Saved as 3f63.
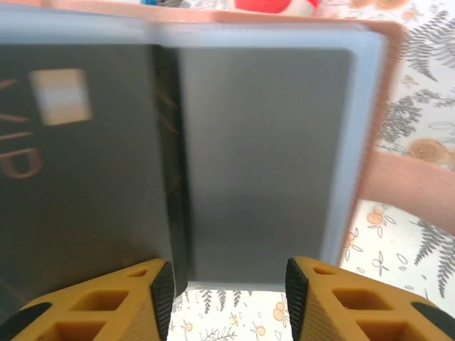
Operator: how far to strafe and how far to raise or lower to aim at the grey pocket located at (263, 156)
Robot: Right by 0.4 inches and up by 1.4 inches.
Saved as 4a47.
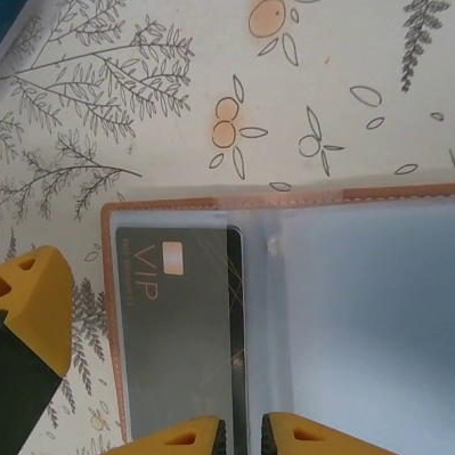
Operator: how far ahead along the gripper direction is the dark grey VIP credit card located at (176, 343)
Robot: 2.5 inches.
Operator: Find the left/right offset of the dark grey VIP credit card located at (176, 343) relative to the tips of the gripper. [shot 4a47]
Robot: Left by 0.9 inches.
